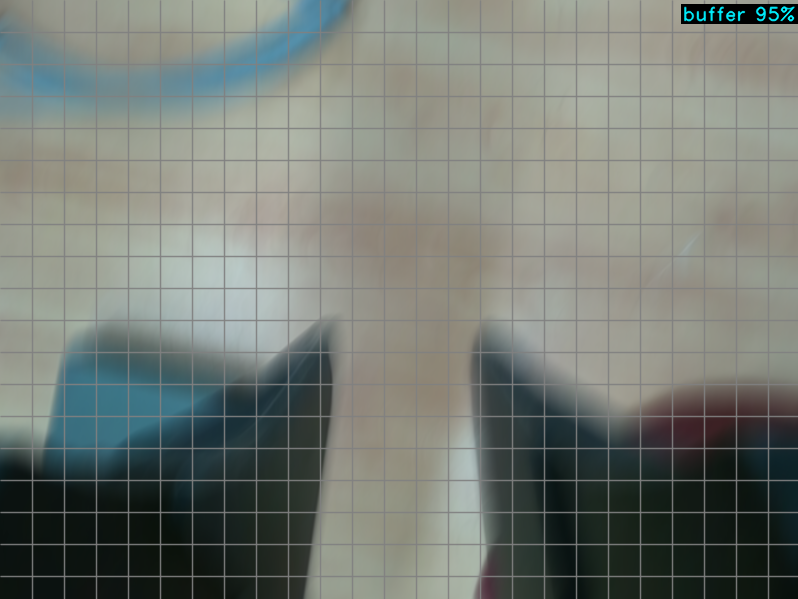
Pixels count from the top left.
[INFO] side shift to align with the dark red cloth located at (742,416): Right by 17.3 cm
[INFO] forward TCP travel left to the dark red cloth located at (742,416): 4.7 cm
